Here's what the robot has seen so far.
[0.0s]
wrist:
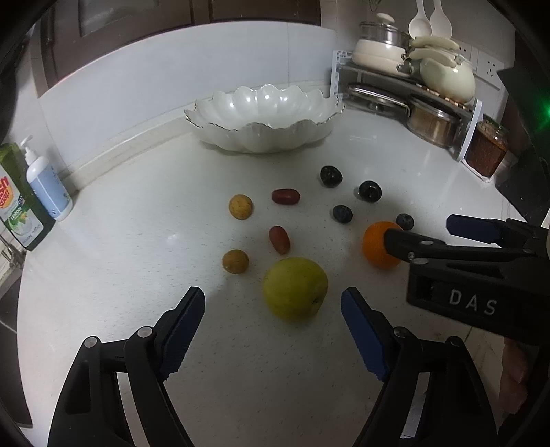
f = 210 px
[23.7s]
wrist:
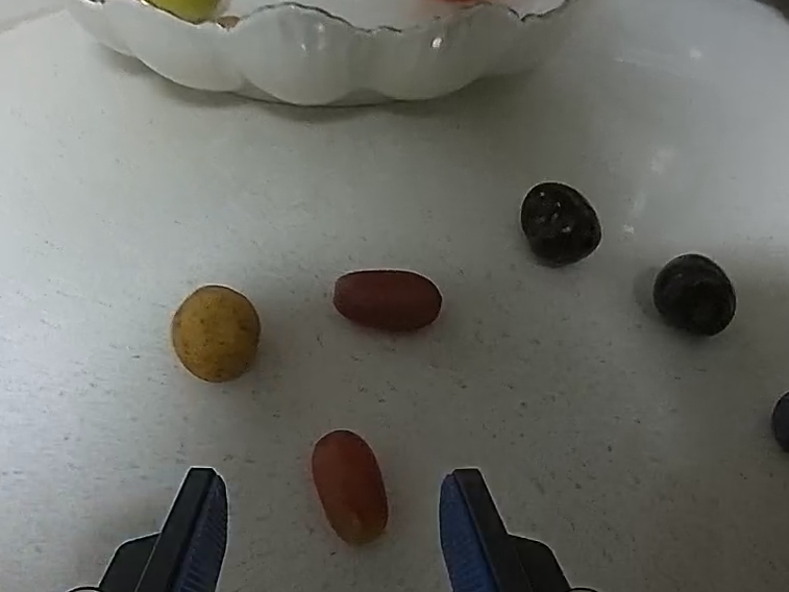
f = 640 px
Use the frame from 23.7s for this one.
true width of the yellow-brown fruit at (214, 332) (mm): 25
